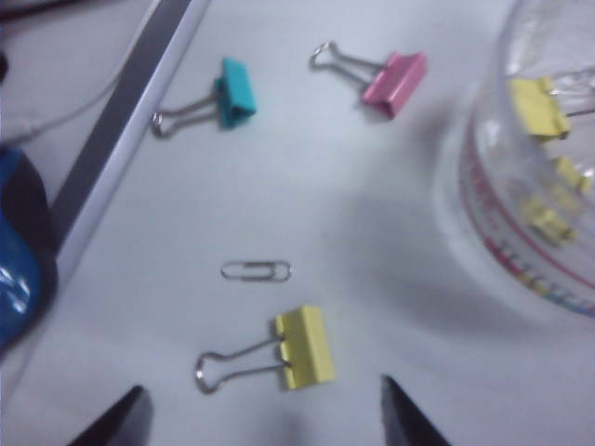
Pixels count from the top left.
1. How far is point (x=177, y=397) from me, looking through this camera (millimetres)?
154
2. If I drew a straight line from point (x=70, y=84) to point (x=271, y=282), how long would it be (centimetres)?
15.3
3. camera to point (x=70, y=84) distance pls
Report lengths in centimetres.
21.6
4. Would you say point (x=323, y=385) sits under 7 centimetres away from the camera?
no
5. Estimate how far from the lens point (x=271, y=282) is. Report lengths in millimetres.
161
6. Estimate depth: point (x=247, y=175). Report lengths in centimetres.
17.9
